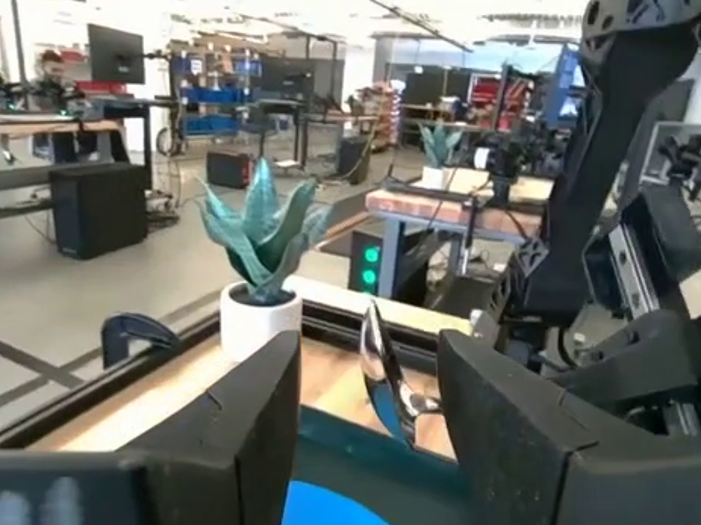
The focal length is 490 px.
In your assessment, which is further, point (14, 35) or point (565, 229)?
point (14, 35)

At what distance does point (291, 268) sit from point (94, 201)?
3324 millimetres

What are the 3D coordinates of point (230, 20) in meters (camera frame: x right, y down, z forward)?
(-1.261, -2.542, 5.113)

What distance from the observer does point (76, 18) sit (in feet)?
14.061

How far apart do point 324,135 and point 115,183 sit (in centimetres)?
251.9

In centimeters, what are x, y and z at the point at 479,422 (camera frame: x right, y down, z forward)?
(2.2, 2.8, 8.5)

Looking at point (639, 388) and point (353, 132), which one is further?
point (353, 132)

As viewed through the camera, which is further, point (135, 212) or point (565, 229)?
point (135, 212)

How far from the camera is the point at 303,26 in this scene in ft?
16.531

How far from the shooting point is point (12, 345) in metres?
2.254

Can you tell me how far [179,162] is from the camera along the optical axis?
17.683 feet

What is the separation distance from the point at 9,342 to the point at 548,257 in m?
2.600

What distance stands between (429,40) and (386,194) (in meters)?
3.649

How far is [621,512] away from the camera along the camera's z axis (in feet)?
0.169

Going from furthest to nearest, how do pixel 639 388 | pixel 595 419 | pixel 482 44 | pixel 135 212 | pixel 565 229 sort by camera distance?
pixel 482 44 → pixel 135 212 → pixel 565 229 → pixel 639 388 → pixel 595 419

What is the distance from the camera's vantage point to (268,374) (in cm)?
7.9

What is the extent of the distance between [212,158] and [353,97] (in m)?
1.631

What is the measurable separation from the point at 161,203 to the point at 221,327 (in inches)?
163.90

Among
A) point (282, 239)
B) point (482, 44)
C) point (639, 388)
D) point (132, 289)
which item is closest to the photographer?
point (639, 388)

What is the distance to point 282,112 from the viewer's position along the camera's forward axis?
5.223 meters

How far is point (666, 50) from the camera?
1.199 feet

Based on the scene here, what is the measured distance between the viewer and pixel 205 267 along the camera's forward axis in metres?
3.496

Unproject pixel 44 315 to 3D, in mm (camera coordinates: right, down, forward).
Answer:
(-1671, 289, 2588)
